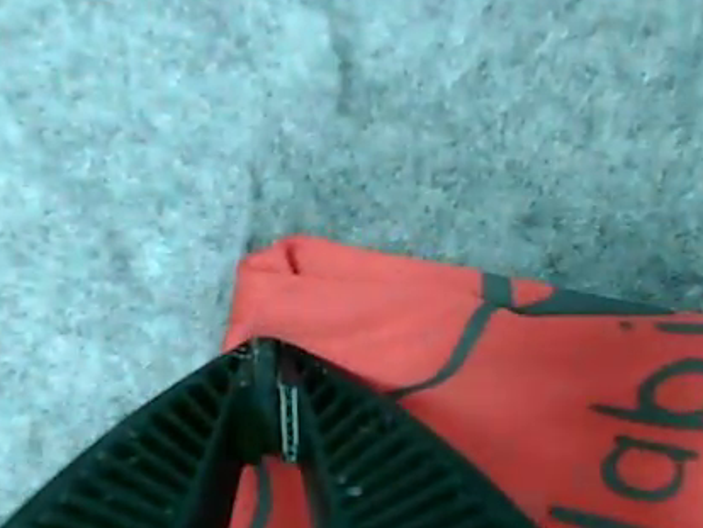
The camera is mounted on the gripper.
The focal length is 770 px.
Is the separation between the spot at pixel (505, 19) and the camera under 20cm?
Yep
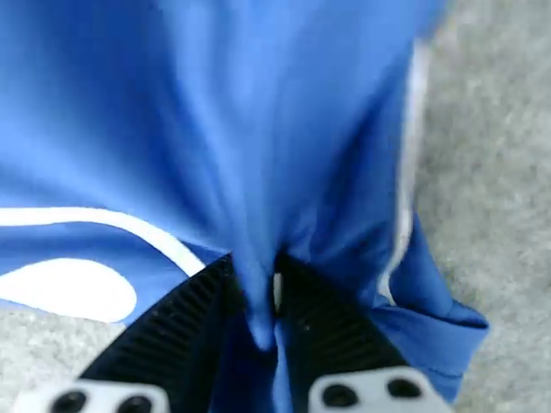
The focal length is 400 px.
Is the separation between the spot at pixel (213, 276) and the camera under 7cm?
Nope
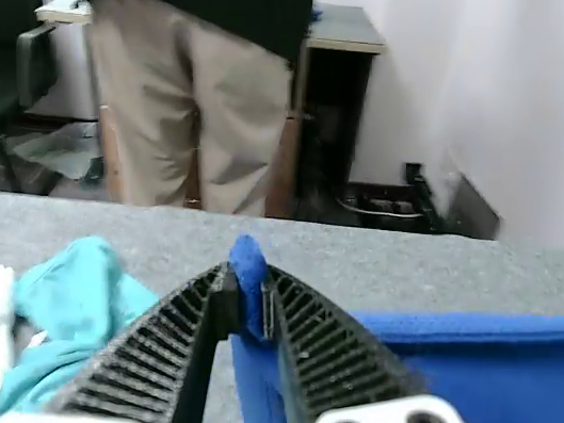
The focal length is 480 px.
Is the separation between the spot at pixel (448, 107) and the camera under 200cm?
Yep
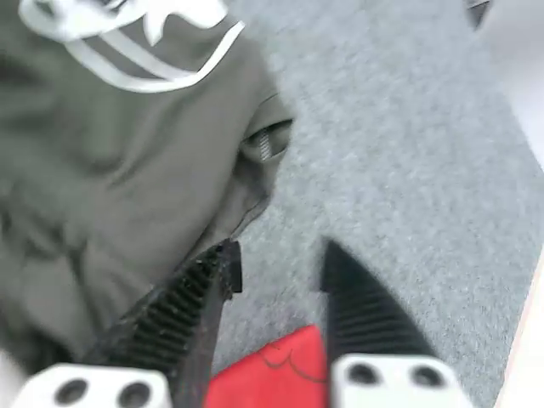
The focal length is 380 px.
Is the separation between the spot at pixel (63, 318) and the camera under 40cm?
Yep
